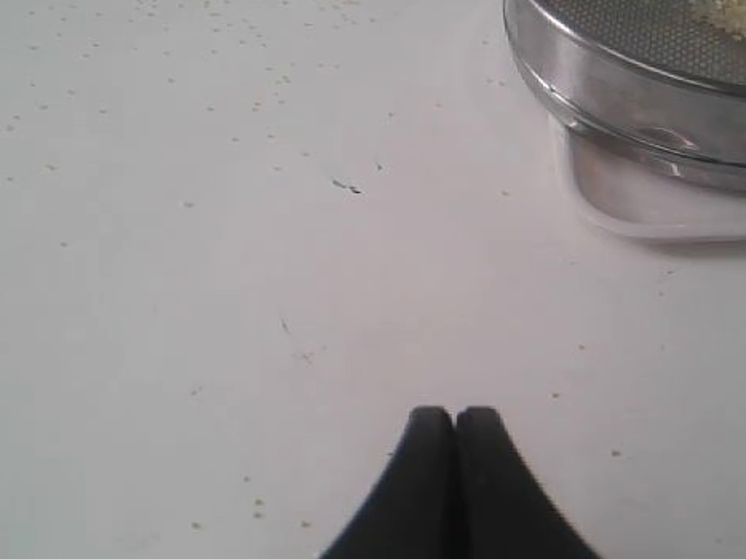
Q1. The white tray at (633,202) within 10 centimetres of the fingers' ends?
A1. no

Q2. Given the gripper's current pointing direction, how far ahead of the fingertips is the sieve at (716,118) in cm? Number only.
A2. 16.6

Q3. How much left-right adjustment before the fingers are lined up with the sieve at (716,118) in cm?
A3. 9.1 to the right

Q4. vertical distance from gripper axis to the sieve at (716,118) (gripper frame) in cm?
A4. 2.1 up

